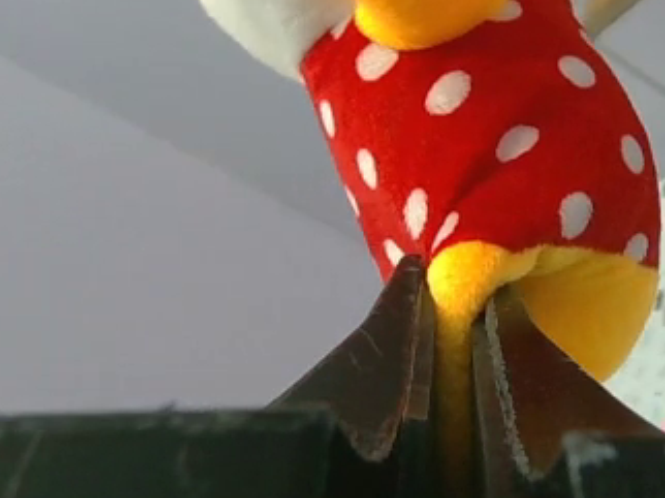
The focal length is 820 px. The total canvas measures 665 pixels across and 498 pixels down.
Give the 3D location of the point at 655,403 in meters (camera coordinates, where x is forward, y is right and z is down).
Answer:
(0.596, 0.244, 0.118)

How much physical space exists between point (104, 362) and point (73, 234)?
0.464 ft

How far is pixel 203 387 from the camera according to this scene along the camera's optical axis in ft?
2.97

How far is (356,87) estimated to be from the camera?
14.1 centimetres

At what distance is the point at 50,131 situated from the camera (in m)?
0.94

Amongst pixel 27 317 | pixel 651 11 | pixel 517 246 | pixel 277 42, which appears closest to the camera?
pixel 517 246

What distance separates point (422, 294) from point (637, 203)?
40mm

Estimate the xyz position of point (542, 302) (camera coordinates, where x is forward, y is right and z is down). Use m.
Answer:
(0.127, 0.033, 0.009)

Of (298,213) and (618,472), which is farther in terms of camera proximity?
(298,213)

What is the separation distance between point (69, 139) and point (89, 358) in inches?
9.72

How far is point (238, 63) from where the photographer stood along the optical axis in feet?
2.70

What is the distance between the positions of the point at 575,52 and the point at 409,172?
0.04 metres

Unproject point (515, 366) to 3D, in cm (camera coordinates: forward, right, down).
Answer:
(9.2, 2.1, 1.3)

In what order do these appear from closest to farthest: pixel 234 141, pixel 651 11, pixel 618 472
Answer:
pixel 618 472 → pixel 651 11 → pixel 234 141

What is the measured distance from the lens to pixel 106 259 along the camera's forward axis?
915 millimetres

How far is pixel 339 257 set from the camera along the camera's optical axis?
3.376 ft

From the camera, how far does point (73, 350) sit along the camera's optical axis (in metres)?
0.87

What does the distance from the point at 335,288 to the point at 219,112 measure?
0.26m

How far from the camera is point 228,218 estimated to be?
0.99 metres

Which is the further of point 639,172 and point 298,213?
point 298,213

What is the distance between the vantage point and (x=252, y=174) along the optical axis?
38.93 inches

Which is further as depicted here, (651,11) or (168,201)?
(168,201)

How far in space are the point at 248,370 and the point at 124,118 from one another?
1.059ft
